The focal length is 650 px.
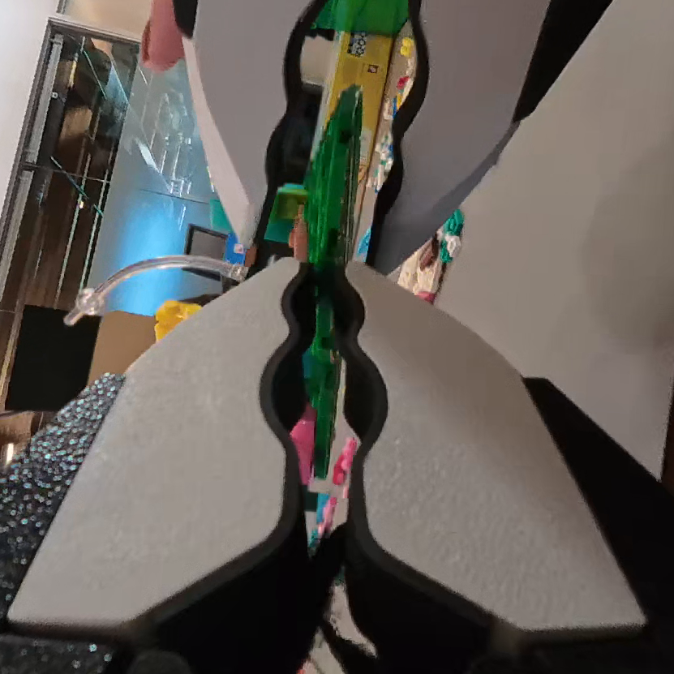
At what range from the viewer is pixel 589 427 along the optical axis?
0.290 ft

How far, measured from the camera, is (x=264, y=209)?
0.16m

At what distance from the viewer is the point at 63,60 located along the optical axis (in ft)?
13.53

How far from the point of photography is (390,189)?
0.527 ft

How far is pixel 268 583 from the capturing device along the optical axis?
0.07 m
